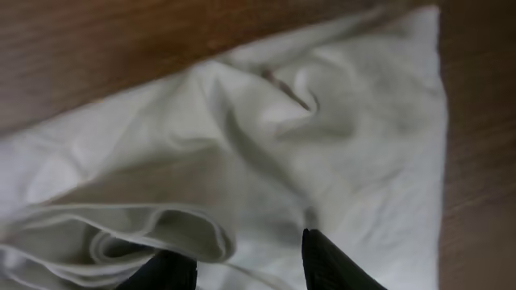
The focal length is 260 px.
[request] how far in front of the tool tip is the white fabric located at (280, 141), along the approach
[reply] 1.5 inches
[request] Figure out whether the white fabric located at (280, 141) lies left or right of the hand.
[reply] right
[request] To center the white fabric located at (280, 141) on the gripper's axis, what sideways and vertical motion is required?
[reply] right: 0.4 inches, up: 0.9 inches
